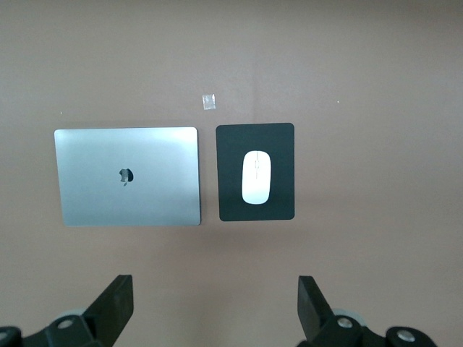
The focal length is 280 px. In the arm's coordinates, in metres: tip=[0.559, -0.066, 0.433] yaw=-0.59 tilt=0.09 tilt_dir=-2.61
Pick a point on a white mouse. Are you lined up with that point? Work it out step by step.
White mouse: at (256, 162)
Spot straight below the gripper: (236, 171)
Error right in the picture: about 0.041 m
Error up in the picture: about 0.019 m
Picture right, in the arm's axes = (cos(yaw), sin(yaw)) = (cos(-0.59), sin(-0.59)) = (0.831, -0.556)
Picture up, in the arm's axes = (-sin(yaw), cos(yaw)) = (0.556, 0.831)
Move = error right * picture right + error up * picture up = 0.041 * (0.831, -0.556) + 0.019 * (0.556, 0.831) = (0.045, -0.007) m
New position = tip + move = (0.559, -0.066) + (0.045, -0.007) = (0.604, -0.073) m
Distance to move = sqrt(0.045^2 + (-0.007)^2) = 0.046 m
Lined up (within 0.02 m)? 0.046 >= 0.02, so no
